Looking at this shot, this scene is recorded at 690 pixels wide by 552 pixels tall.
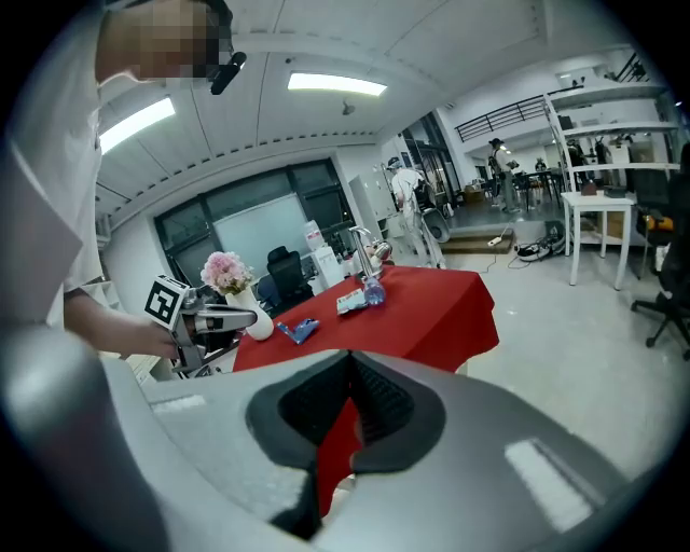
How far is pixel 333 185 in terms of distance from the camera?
319.1 cm

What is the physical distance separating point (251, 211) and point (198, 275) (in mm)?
1463

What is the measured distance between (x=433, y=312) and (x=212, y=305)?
49.2 cm

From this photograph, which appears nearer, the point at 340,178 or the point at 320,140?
the point at 320,140

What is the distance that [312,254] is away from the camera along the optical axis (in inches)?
103.60

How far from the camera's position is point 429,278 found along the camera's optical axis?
1.774 feet

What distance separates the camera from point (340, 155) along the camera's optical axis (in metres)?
2.87

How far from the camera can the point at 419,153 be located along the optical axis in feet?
14.43

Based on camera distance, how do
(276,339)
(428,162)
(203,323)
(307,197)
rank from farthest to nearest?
(428,162) > (307,197) > (276,339) > (203,323)

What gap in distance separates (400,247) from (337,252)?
131.0 centimetres

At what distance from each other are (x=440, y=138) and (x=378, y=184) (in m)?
5.33

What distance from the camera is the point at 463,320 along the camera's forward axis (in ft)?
1.26

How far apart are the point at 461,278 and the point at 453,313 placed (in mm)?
151

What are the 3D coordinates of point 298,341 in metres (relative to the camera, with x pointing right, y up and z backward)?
(-0.155, -0.210, -0.465)

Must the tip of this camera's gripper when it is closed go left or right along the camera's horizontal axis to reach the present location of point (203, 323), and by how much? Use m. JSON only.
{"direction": "left", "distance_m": 0.234}

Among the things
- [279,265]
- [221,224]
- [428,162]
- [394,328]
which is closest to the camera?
[394,328]

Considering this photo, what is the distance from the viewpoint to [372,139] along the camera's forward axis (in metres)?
3.15

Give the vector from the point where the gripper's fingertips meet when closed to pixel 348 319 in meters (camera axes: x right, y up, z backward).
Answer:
(0.007, -0.096, -0.398)

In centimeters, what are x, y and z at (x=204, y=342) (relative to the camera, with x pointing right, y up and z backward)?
(-25.6, -12.4, -22.0)

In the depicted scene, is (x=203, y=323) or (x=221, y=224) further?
(x=221, y=224)

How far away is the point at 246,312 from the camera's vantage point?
0.27 m

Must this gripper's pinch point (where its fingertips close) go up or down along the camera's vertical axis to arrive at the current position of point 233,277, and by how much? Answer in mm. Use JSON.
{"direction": "up", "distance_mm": 37}

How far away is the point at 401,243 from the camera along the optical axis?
3.20 metres

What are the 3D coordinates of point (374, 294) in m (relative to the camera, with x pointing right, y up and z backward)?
(0.077, -0.067, -0.483)

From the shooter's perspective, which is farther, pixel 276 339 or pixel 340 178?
pixel 340 178

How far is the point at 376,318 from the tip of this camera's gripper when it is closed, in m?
0.36

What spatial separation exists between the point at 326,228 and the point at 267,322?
291.4 cm
